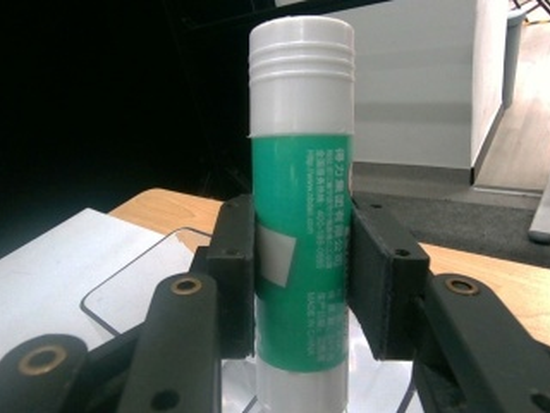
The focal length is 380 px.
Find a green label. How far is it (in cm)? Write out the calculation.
Location: (301, 164)
Endpoints: (301, 136), (301, 370)
Apparent size = 370 - 136 = 234 px
Physical size ≈ 5.9 cm
Depth = focal length × physical size / apparent size = 380 × 5.9 / 234 = 9.6 cm
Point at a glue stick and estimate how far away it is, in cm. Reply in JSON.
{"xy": [301, 47], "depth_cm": 8.5}
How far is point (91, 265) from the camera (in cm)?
37.9
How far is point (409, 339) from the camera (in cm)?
7.8
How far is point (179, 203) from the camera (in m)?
0.494
